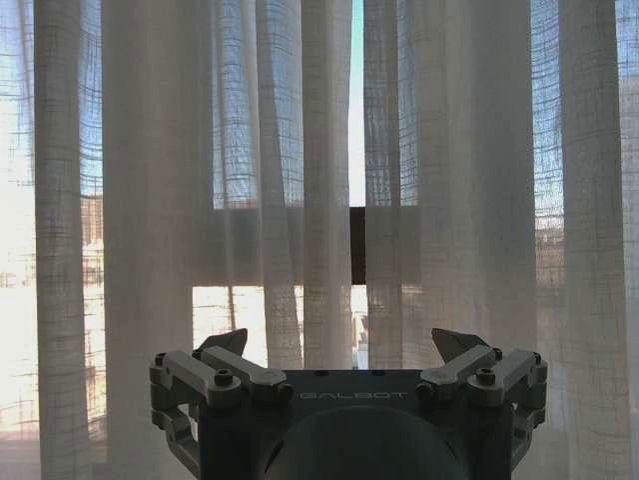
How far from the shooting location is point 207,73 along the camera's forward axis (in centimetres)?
75.9

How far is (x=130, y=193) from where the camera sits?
741 millimetres

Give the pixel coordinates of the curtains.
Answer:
(161, 200)

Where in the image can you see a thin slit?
(356, 150)

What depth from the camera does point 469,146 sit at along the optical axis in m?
0.766

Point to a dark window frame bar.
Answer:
(358, 245)

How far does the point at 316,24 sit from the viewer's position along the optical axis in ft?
2.552

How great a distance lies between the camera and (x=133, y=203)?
2.432 feet

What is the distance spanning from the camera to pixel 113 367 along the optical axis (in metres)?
0.760

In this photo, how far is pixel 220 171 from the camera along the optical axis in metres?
0.766

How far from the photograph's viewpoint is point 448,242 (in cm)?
75.4
